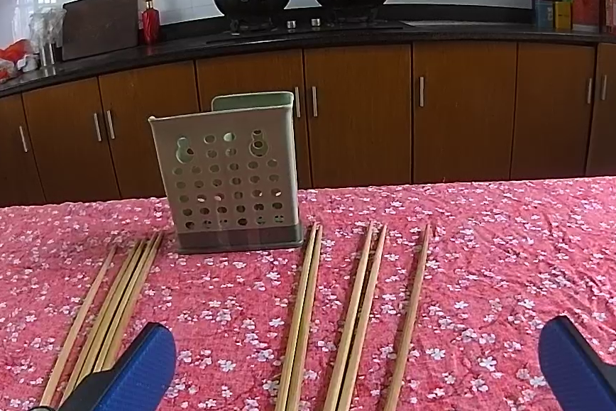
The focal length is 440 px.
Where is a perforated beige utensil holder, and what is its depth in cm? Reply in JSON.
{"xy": [226, 164], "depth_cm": 38.8}
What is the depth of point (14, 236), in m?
0.45
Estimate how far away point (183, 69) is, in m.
1.39
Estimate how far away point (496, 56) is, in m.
1.52
